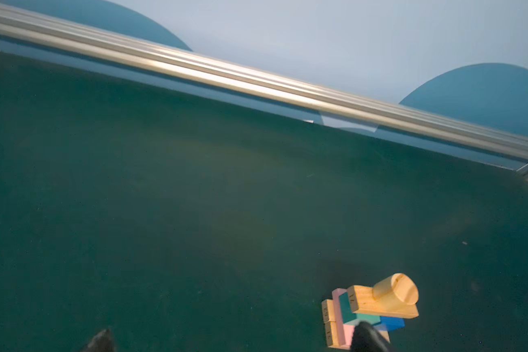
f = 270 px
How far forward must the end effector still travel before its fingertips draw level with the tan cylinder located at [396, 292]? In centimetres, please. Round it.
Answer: 14
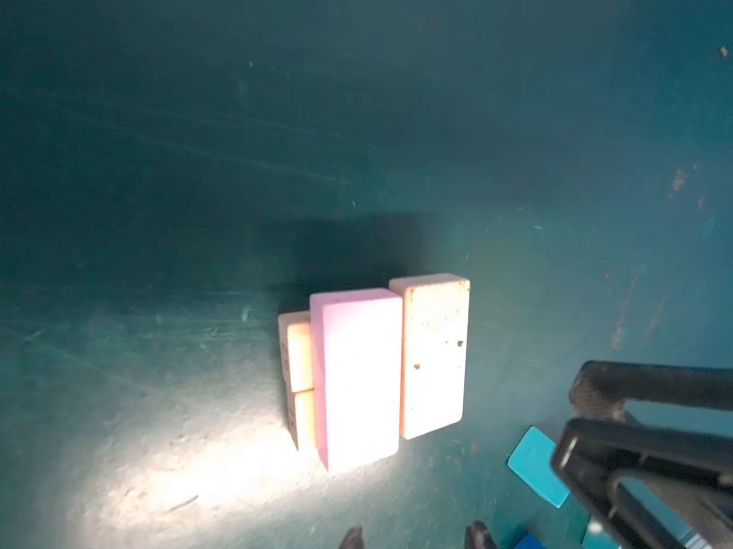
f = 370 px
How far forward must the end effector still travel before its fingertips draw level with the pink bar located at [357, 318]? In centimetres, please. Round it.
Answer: 5
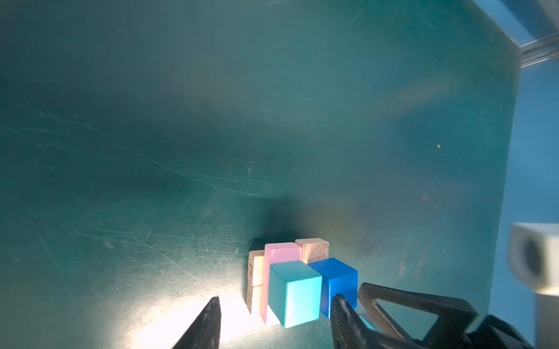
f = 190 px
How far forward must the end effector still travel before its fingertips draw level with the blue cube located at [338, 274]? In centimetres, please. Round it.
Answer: 5
